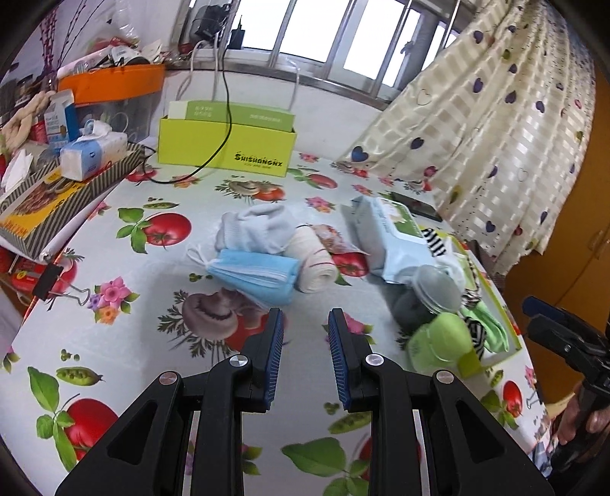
- Need depth of pixel (210,118) from the camera.
- 0.35m
- Which is further into the scene, pixel (162,185) or pixel (371,92)?
- Pixel (371,92)
- Which is nearer to us in this shot, pixel (406,377) or pixel (133,413)?
- Pixel (133,413)
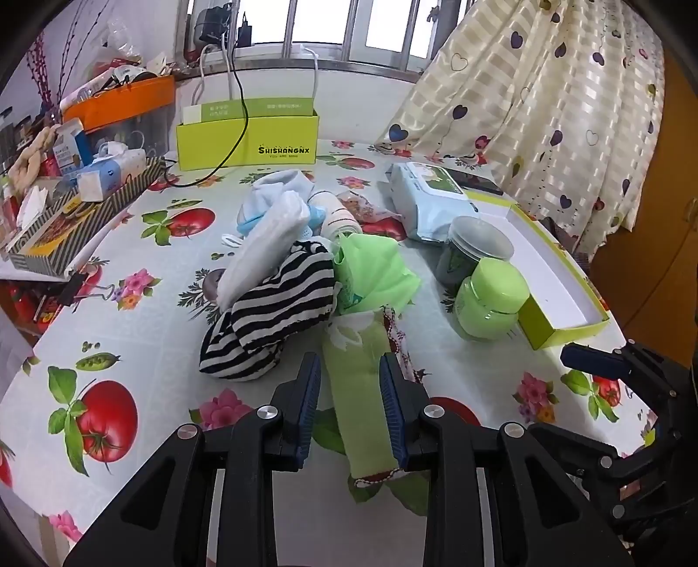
- Need depth of pixel (374,148) from the camera.
- 0.61m
- Which is further into the scene, pixel (363,162) or pixel (439,421)?
- Pixel (363,162)
- Which is nearer to us in this shot, pixel (406,334) or pixel (363,148)?
- Pixel (406,334)
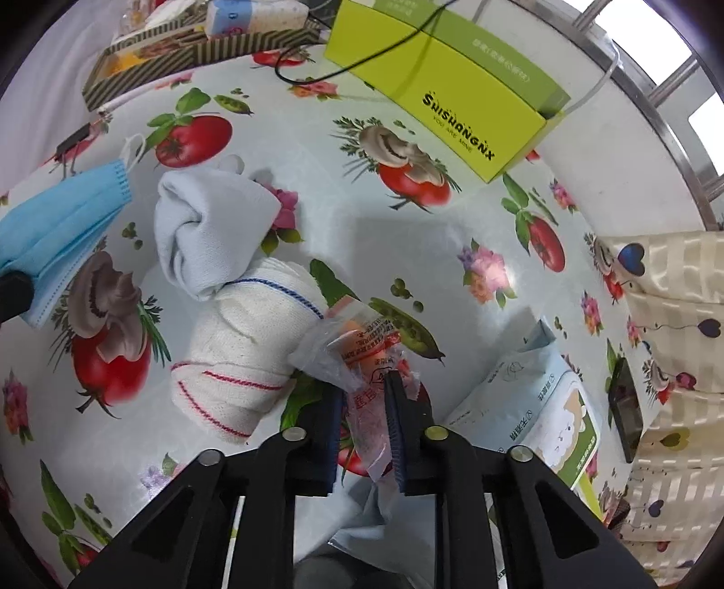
- Need depth of pixel (574,427) from the camera.
- 0.10m
- Which is further into the scene, pixel (146,286) or pixel (430,92)?
- Pixel (430,92)
- Which is nearer to us in this shot, pixel (351,442) or pixel (484,105)?
- Pixel (351,442)
